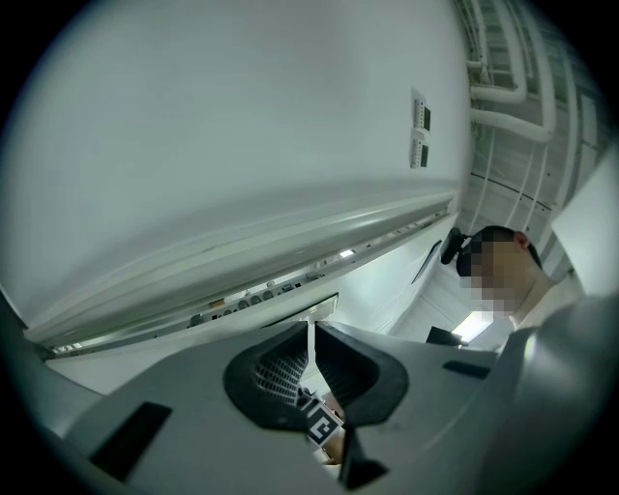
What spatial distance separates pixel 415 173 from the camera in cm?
35.7

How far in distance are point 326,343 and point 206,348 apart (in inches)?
2.90

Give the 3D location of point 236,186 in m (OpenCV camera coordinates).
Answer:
(-0.105, -0.086, 0.178)

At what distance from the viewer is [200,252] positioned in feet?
0.594

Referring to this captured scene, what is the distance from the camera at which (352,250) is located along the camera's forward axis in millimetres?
324

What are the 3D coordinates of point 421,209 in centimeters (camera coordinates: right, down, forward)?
(37.4, -13.5, 42.9)

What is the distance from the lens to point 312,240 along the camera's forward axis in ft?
0.877

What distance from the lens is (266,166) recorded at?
0.186 metres

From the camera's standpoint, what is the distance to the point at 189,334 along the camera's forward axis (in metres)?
0.183

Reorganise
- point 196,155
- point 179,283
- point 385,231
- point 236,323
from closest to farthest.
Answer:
point 196,155, point 179,283, point 236,323, point 385,231

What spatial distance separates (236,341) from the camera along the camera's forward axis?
6.9 cm

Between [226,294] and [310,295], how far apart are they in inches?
6.29

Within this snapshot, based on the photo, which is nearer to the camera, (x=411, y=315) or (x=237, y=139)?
(x=237, y=139)

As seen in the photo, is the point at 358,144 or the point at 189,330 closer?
the point at 189,330

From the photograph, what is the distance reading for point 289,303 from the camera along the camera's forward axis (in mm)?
271

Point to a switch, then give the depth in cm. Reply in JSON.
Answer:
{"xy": [422, 131], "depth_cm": 29.7}

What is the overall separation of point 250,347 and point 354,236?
0.959ft

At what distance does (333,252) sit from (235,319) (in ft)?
0.747
